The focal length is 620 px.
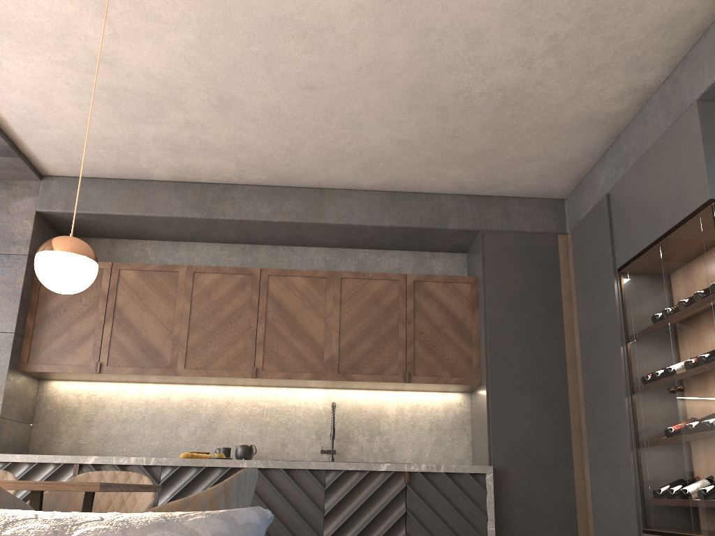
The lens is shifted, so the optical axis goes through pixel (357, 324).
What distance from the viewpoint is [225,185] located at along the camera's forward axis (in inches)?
189

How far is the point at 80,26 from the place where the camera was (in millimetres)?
3193

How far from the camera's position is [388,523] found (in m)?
4.12

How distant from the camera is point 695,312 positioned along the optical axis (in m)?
3.16

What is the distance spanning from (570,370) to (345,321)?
1.71 meters

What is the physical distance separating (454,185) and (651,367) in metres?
2.01

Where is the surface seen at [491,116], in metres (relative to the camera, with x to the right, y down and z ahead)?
(0.84, -1.31, 3.87)

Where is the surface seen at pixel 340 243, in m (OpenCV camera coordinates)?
(-0.14, -0.67, 5.14)

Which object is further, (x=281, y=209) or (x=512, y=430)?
(x=281, y=209)

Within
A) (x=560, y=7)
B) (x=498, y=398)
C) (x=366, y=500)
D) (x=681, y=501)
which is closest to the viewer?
(x=560, y=7)

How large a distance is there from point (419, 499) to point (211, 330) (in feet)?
6.41

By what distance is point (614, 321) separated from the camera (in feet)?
13.0

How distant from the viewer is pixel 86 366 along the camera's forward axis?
177 inches

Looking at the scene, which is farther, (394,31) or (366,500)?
(366,500)

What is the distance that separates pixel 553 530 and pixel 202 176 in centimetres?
361

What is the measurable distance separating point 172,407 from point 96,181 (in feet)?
6.05

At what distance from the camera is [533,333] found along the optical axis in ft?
15.1

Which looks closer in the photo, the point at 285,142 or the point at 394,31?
the point at 394,31

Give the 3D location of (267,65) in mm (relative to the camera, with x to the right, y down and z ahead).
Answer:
(-506, -1453, 3454)

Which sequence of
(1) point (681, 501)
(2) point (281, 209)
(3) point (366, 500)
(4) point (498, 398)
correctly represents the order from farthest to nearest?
(2) point (281, 209), (4) point (498, 398), (3) point (366, 500), (1) point (681, 501)

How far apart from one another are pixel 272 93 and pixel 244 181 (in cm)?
115

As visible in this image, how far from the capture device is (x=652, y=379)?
3545mm

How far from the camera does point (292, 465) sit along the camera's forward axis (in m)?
4.16
